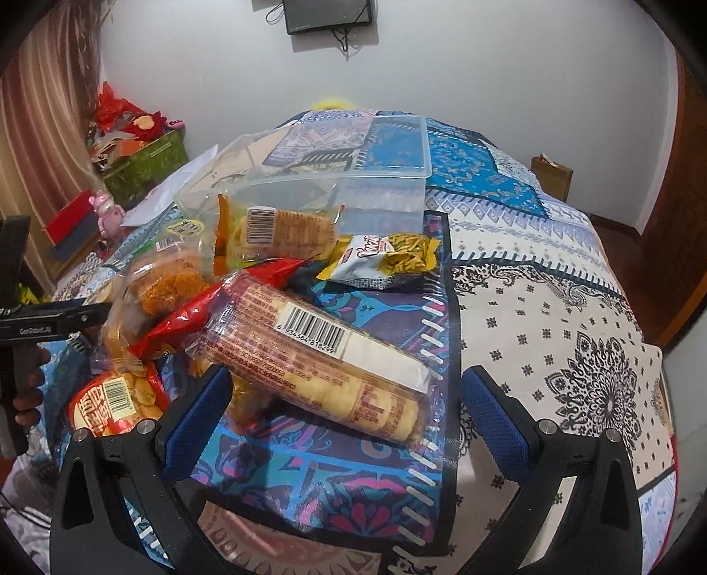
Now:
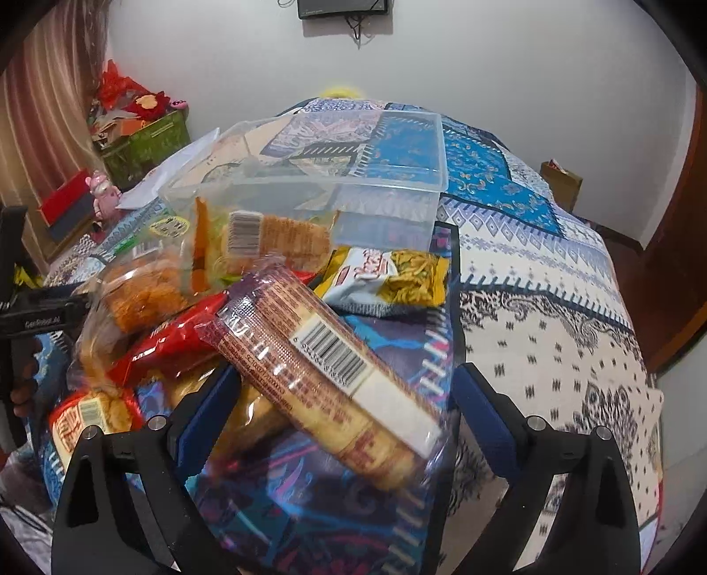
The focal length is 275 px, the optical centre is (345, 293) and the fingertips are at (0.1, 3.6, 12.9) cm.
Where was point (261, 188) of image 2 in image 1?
[270, 189]
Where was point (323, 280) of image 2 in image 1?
[329, 263]
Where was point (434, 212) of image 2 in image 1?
[424, 203]
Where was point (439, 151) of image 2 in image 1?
[423, 149]
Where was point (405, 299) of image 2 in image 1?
[402, 269]
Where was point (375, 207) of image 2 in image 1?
[371, 203]
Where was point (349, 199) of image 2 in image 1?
[347, 198]
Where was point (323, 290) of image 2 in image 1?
[330, 270]
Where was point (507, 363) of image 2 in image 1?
[498, 318]
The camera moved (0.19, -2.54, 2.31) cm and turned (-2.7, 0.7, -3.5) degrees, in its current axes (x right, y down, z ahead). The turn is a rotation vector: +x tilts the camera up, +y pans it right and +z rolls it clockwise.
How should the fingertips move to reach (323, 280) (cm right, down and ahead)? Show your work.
Same point in image 1: (329, 263)
Lens distortion: small
With the camera's turn undone = (329, 263) rotated by (2.7, -0.7, 3.5) degrees = (328, 249)
Shift in y = 249 - 280 = -31 px
Pixels from centre = 249 - 293 = -44 px
Depth = (focal length * move down - pixels from centre * move ahead) / shift = (275 * (-2.54) - (-44) * 2.31) / (-31) = (-698.5 - (-101.64)) / (-31) = -596.86 / (-31) = 19.3 cm
Right of the camera = (x - centre x) * depth / focal length = (323 - 345) * 19.3 / 275 = -1.5 cm
Down from the camera = (y - centre y) * depth / focal length = (280 - 293) * 19.3 / 275 = -0.9 cm
Offset = (right, down, depth) - fingertips = (-1.5, -0.9, 19.3) - (0.1, 3.6, 12.9) = (-1.6, -4.5, 6.4) cm
Between the fingers? no
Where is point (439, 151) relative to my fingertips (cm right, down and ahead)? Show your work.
Same point in image 1: (423, 149)
Lens distortion: too large to triangulate
Estimated depth ≈ 18.2 cm
Right of the camera ≈ 7.2 cm
Down from the camera ≈ -11.0 cm
Offset = (right, down, depth) - fingertips = (7.2, -11.0, 18.2) - (0.1, 3.6, 12.9) = (7.1, -14.6, 5.3) cm
Between the fingers? no
